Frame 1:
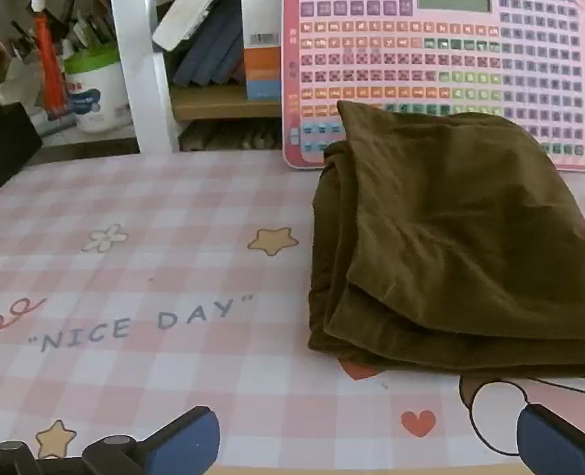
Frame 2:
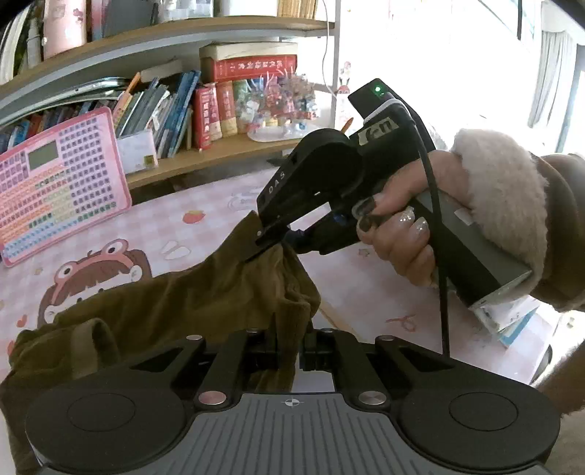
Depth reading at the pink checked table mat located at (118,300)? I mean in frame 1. ~31.7cm
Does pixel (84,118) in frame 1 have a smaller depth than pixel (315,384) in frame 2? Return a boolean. False
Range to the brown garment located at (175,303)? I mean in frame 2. ~25.0cm
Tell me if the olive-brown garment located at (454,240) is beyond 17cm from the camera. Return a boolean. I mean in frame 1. True
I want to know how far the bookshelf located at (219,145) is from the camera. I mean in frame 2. ~57.2cm
